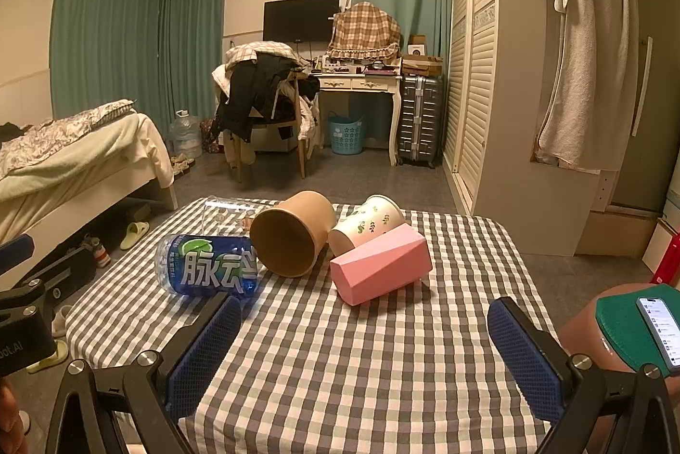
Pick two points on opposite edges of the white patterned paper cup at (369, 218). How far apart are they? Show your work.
Physical size ≈ 9.5 cm
Edge pixels: (329, 239), (397, 204)
Size in pixels = √((397 − 329)² + (239 − 204)²) = 76 px
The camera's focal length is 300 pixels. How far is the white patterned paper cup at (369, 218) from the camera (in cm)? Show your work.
Depth = focal length × physical size / size in pixels = 300 × 9.5 / 76 = 37.5 cm
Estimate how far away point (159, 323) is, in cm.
24.7
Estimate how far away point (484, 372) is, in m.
0.221
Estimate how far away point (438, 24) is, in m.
2.165
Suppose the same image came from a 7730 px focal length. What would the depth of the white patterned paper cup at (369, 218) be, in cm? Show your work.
Depth = focal length × physical size / size in pixels = 7730 × 9.5 / 76 = 966.2 cm
